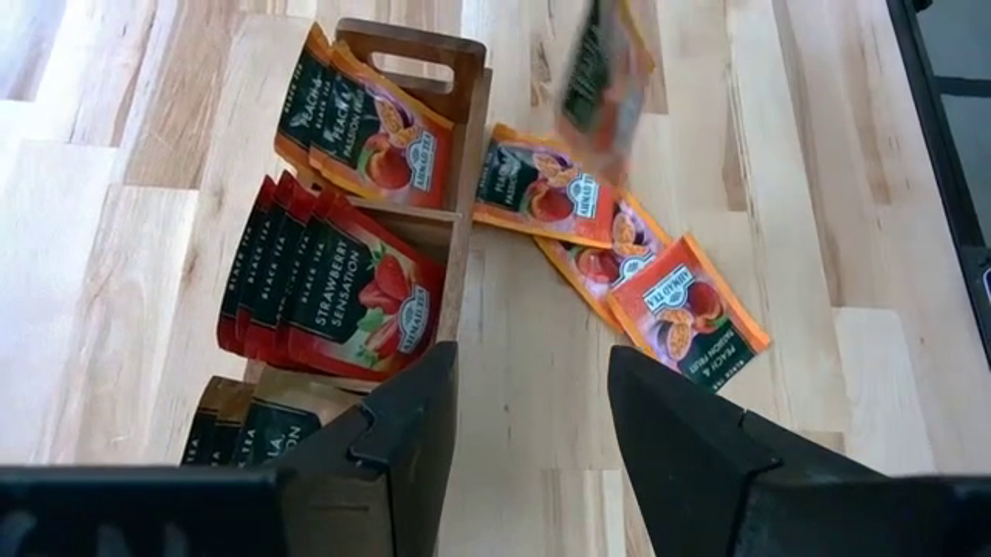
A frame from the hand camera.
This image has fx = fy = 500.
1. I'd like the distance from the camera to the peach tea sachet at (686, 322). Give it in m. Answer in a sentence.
From the viewpoint of this photo, the peach tea sachet at (686, 322) is 0.265 m away.
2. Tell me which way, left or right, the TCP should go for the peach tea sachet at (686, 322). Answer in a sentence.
Horizontally, the peach tea sachet at (686, 322) is offset from the gripper to the right.
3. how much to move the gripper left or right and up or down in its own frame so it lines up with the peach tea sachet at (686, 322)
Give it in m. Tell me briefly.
The gripper should go 0.089 m right and 0.055 m down.
